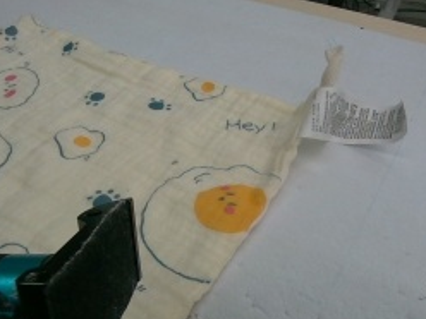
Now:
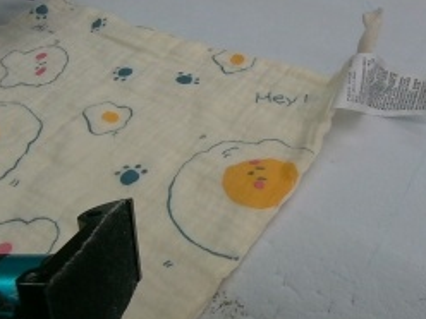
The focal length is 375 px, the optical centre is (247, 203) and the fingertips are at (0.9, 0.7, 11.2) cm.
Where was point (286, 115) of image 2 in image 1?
[254, 142]
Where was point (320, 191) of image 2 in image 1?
[287, 215]
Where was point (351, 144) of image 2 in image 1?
[315, 171]
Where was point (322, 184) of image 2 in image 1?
[289, 209]
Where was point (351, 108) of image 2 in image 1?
[315, 138]
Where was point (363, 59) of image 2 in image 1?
[326, 92]
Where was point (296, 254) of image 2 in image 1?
[265, 277]
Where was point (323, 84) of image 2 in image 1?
[289, 113]
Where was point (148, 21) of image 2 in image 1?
[119, 47]
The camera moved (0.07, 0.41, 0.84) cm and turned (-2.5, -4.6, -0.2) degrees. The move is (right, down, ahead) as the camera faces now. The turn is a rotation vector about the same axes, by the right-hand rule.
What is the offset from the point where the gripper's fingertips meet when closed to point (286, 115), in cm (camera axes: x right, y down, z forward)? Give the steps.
Match in image 1: (254, 142)
Lens distortion: small
Without the rotation = (254, 142) rotated by (2.5, 4.6, 0.2) degrees = (285, 125)
Disparity in y = 125 − 115 = 10 px
Pixels from centre = 125 − 203 = -78 px
Depth = (focal length × move down − pixels from centre × move ahead) ÷ disparity = (375 × 0.41 − (-78) × 0.84) ÷ 10 = (153.75 − (-65.52)) ÷ 10 = 219.27 ÷ 10 = 21.9 cm
Right of the camera = (x − centre x) × depth ÷ focal length = (286 − 247) × 21.9 ÷ 375 = 2.3 cm
Down from the camera = (y − centre y) × depth ÷ focal length = (115 − 203) × 21.9 ÷ 375 = -5.1 cm
From the fingertips = (right, down, depth) − fingertips = (2.3, -5.1, 21.9) − (0.9, 0.7, 11.2) = (1.4, -5.8, 10.7) cm
Between the fingers? no
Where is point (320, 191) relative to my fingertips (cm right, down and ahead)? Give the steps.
Match in image 1: (287, 215)
Lens distortion: small
Without the rotation = (287, 215) rotated by (2.5, 4.6, 0.2) degrees = (318, 199)
Disparity in y = 199 − 191 = 8 px, too small to triangulate
Depth ≈ 18.1 cm
Right of the camera = (x − centre x) × depth ÷ focal length = (320 − 247) × 18.1 ÷ 375 = 3.5 cm
Down from the camera = (y − centre y) × depth ÷ focal length = (191 − 203) × 18.1 ÷ 375 = -0.6 cm
From the fingertips = (right, down, depth) − fingertips = (3.5, -0.6, 18.1) − (0.9, 0.7, 11.2) = (2.6, -1.3, 6.9) cm
Between the fingers? no
